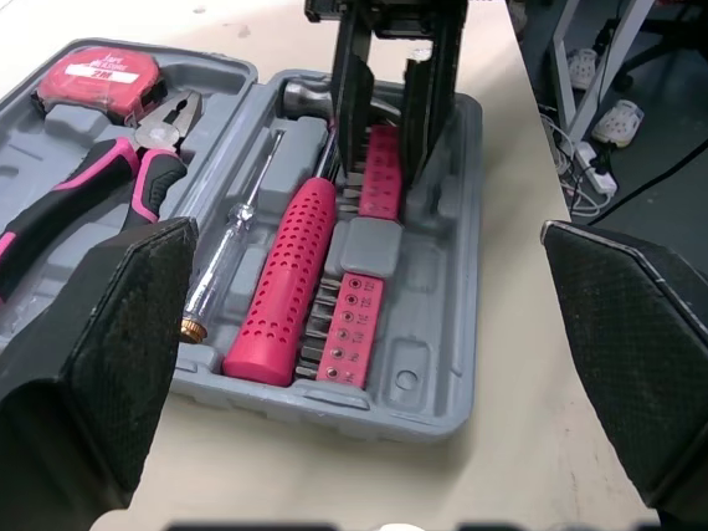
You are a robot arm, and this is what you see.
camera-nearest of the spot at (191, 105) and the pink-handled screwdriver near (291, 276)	The pink-handled screwdriver near (291, 276)
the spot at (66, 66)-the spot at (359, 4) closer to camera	The spot at (359, 4)
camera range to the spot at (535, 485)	150 millimetres
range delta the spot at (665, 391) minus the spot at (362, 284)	-121 millimetres
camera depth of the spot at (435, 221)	216 millimetres
